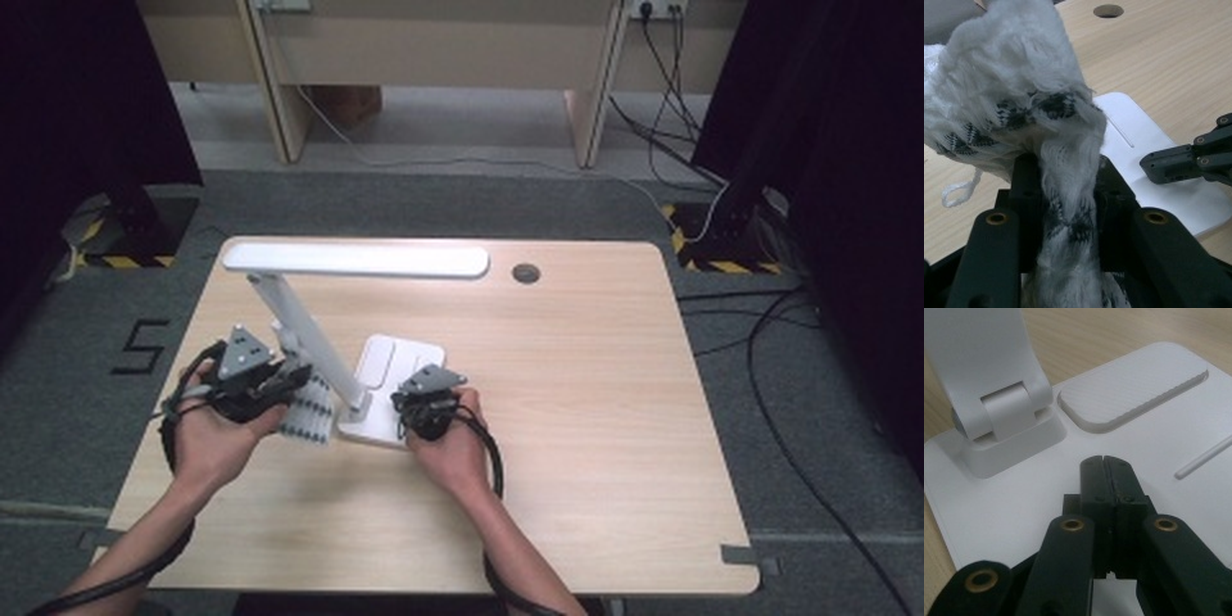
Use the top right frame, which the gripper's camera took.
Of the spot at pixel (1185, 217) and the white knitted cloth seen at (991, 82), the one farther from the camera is the spot at pixel (1185, 217).
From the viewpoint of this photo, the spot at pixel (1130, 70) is 14.7 inches away.
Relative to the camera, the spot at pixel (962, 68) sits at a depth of 3.2 inches.
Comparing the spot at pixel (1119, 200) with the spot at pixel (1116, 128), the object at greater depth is the spot at pixel (1116, 128).
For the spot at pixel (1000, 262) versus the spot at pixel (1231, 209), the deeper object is the spot at pixel (1231, 209).
